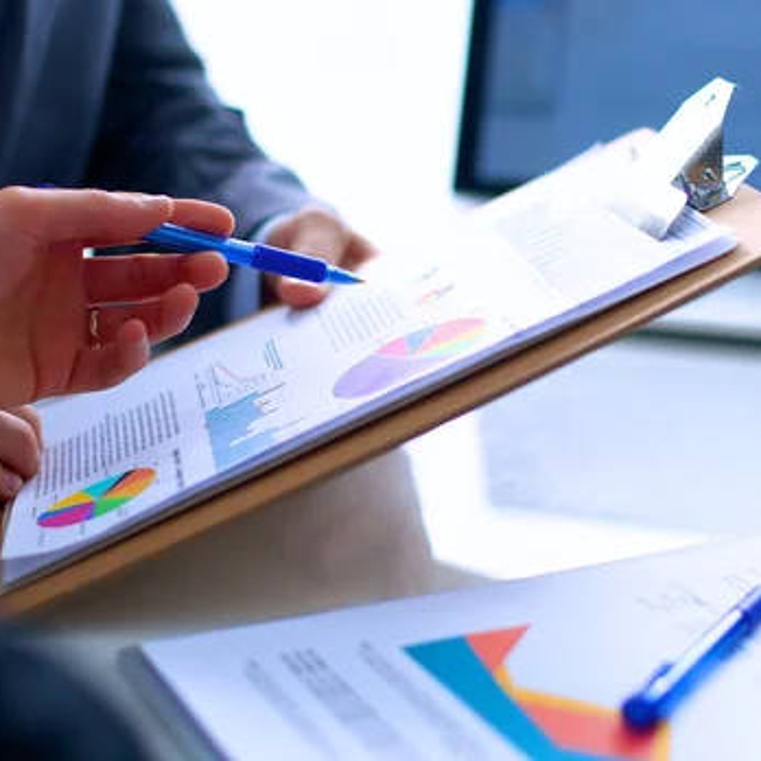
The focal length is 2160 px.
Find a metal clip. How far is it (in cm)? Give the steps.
Pixel: (685, 165)
Endpoints: (637, 226), (735, 88)
Apparent size = √((735 − 637)² + (226 − 88)²) = 169 px
Actual size ≈ 6.4 cm
Depth = focal length × actual size ÷ apparent size = 2160 × 6.4 ÷ 169 = 81.8 cm
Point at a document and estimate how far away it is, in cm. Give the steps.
Pixel: (335, 364)
Endpoints: (7, 521), (689, 213)
Apparent size = √((689 − 7)² + (521 − 213)²) = 748 px
Actual size ≈ 27.3 cm
Depth = focal length × actual size ÷ apparent size = 2160 × 27.3 ÷ 748 = 78.8 cm
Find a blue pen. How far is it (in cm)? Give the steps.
Pixel: (248, 252)
Endpoints: (38, 186), (357, 283)
Apparent size = √((357 − 38)² + (283 − 186)²) = 333 px
Actual size ≈ 12.8 cm
Depth = focal length × actual size ÷ apparent size = 2160 × 12.8 ÷ 333 = 83.0 cm
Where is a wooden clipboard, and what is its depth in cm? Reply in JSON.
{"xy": [416, 416], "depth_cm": 73.1}
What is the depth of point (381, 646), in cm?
67.1
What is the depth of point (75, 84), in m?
1.100
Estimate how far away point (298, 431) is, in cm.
72.8
